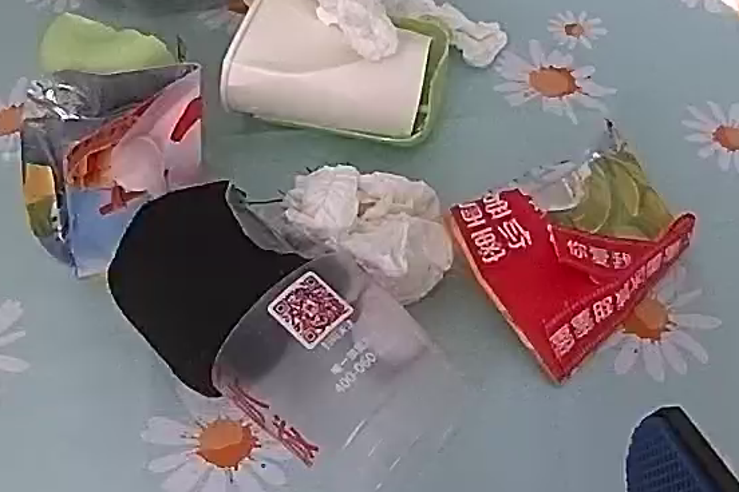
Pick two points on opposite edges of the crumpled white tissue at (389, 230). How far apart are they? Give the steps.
Real span ≈ 7.7 cm
Edges: (294, 181), (452, 263)
Span in pixels = √((452 − 294)² + (263 − 181)²) = 178 px
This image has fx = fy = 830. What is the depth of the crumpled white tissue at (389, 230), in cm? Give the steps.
Depth = focal length × real span ÷ span in pixels = 830 × 7.7 ÷ 178 = 35.9 cm
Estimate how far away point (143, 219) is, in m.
0.33
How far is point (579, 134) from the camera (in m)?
0.41
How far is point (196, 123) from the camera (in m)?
0.36
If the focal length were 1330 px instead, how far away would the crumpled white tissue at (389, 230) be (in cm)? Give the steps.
Depth = focal length × real span ÷ span in pixels = 1330 × 7.7 ÷ 178 = 57.5 cm
